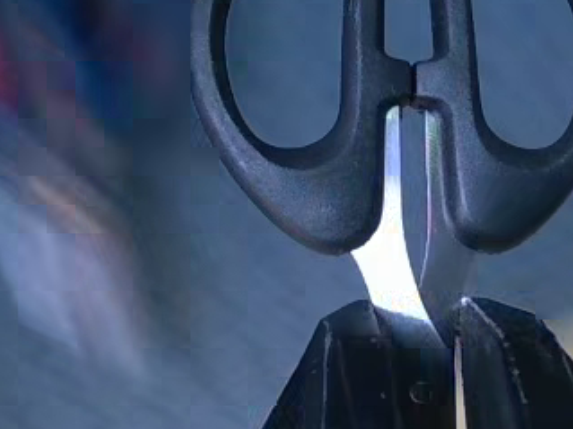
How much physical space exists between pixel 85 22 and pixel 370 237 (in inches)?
5.46

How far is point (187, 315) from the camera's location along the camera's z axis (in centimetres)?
27.0

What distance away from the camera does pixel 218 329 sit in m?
0.28

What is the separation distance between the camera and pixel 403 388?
9.3cm

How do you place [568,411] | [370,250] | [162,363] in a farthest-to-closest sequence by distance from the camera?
1. [162,363]
2. [370,250]
3. [568,411]

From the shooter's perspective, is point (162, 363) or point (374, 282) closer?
point (374, 282)

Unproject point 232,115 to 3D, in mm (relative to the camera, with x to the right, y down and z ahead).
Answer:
(-7, -13, 97)

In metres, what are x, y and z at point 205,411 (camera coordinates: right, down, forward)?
(-0.034, 0.084, 0.301)

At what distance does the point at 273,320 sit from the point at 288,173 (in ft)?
0.62

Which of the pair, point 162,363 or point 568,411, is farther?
point 162,363

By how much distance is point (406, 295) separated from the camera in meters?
0.09

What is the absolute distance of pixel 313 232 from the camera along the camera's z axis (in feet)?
0.31

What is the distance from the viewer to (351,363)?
81mm

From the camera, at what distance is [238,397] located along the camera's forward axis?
0.30 meters

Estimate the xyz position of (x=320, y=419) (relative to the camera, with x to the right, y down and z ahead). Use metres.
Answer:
(0.003, 0.021, 0.072)

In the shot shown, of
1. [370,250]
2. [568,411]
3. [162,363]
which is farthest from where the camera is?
[162,363]

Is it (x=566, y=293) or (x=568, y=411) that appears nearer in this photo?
(x=568, y=411)

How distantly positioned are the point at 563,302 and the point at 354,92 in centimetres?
23.8

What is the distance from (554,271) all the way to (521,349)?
22.4cm

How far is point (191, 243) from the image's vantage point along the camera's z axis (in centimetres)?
25.2

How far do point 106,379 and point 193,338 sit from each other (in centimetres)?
3.9

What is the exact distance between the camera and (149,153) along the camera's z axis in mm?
229
